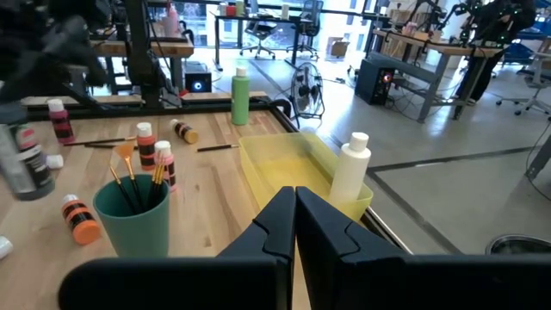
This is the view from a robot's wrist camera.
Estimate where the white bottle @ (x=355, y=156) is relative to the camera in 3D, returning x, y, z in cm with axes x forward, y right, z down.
(44.9, 13.0, 0.6)
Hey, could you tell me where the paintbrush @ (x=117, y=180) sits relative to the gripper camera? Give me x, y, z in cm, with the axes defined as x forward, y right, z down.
(36.3, -20.4, 3.6)
